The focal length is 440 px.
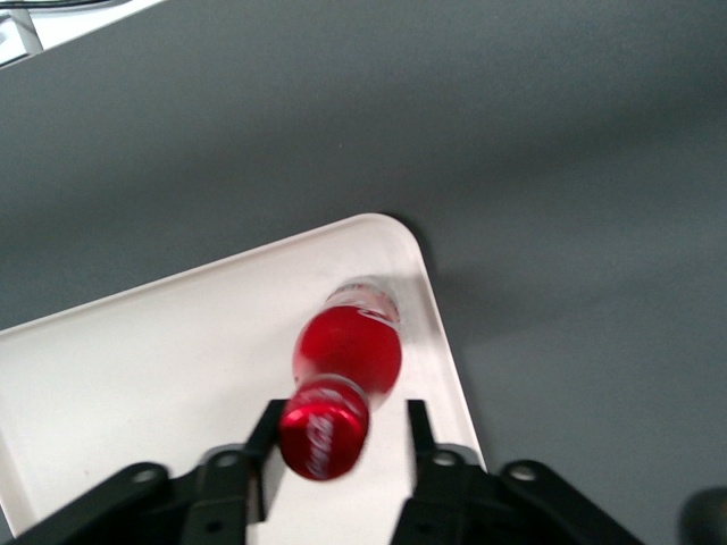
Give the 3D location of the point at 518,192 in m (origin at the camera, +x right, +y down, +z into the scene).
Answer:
(0.102, -0.055, 0.297)

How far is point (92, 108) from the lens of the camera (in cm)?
31.4

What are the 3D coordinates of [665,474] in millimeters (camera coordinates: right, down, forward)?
(212, 144, 311)

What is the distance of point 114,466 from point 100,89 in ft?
0.95

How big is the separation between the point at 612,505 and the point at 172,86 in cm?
43.9

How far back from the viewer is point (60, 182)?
12.70 inches

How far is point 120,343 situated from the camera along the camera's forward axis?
334 millimetres

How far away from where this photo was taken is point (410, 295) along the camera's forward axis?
310 mm

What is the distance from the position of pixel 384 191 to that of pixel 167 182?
0.517 ft

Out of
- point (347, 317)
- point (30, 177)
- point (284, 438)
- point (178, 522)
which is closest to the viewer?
point (178, 522)

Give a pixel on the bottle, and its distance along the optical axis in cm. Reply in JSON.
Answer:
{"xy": [347, 346], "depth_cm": 16.7}

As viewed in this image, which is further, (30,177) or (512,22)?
(30,177)

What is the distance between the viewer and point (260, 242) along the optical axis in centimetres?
31.5

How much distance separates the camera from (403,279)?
309mm

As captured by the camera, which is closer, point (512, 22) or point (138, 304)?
point (512, 22)

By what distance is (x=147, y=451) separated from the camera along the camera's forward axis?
34.2 centimetres

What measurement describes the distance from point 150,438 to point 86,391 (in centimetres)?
6.3

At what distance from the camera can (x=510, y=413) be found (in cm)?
31.5
